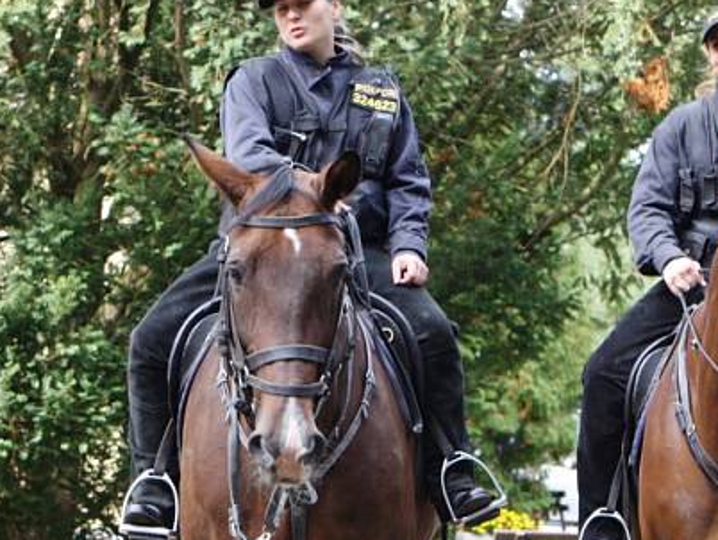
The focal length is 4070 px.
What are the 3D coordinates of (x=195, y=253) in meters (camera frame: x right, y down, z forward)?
(-1.03, -0.11, 25.63)

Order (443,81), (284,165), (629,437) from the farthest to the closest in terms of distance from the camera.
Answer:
(443,81) → (629,437) → (284,165)

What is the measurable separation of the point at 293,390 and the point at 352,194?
94.0 inches

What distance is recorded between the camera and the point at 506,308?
91.3ft

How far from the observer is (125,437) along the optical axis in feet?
83.5

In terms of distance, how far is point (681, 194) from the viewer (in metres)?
15.1

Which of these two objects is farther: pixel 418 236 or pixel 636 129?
pixel 636 129

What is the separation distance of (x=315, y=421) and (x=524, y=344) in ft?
52.4

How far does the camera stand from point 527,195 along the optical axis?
28.0 m

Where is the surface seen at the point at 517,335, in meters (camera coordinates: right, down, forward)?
(1.10, 0.45, 28.20)

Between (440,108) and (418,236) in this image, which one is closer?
(418,236)

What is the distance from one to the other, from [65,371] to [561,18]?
426 centimetres

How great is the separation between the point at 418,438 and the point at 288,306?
2.67m

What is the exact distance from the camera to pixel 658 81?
2557 cm

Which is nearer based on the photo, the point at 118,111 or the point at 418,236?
the point at 418,236

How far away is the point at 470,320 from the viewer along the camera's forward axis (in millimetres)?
27630

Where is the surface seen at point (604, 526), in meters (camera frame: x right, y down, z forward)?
(0.90, 0.94, 14.97)

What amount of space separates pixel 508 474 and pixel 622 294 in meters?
36.9

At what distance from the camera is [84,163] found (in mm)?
26760

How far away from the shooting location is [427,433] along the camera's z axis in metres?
14.7

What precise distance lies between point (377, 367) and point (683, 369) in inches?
41.1

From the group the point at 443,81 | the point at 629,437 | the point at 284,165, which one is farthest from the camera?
the point at 443,81

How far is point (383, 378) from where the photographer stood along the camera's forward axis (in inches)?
552
